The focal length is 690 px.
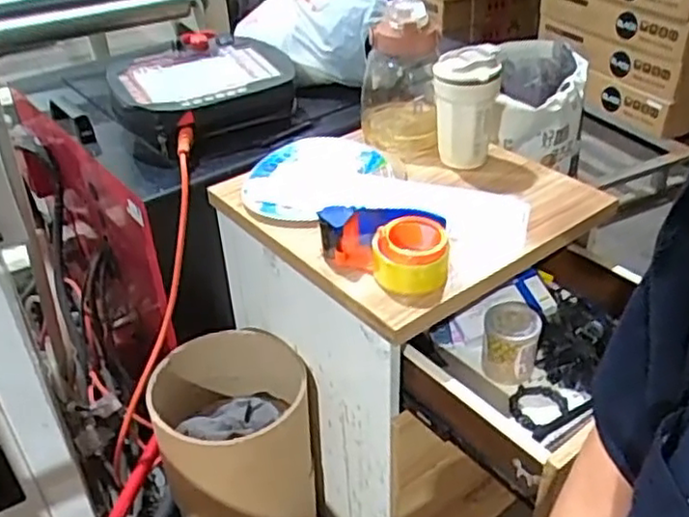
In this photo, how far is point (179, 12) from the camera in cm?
139.1

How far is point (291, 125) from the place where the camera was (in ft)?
3.715

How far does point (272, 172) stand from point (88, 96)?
456 mm

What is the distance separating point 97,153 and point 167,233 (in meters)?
0.191

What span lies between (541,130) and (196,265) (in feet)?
1.933

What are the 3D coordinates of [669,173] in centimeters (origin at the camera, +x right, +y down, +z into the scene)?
(96.2, -25.3, 204.7)

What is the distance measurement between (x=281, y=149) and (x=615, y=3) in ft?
5.614

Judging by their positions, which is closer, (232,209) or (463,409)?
(463,409)

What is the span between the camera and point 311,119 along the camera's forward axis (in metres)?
1.154

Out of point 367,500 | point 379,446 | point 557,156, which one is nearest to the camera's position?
point 379,446

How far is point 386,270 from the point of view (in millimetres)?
774

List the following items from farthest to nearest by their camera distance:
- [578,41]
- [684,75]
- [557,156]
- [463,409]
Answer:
1. [578,41]
2. [684,75]
3. [557,156]
4. [463,409]

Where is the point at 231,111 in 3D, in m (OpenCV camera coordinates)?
(-0.175, -0.228, 1.069)

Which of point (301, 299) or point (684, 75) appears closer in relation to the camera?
point (301, 299)

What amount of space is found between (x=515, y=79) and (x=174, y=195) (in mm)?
702

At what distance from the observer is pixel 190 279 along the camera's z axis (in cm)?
110.0

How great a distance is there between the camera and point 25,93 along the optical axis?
1.282 m

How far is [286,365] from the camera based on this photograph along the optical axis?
3.331 feet

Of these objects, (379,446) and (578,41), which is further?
(578,41)

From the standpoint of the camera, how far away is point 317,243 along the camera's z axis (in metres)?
0.877

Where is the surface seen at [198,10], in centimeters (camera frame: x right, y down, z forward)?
(-28.8, -49.0, 136.3)

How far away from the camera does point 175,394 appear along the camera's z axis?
1.016m

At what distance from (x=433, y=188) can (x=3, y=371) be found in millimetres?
589
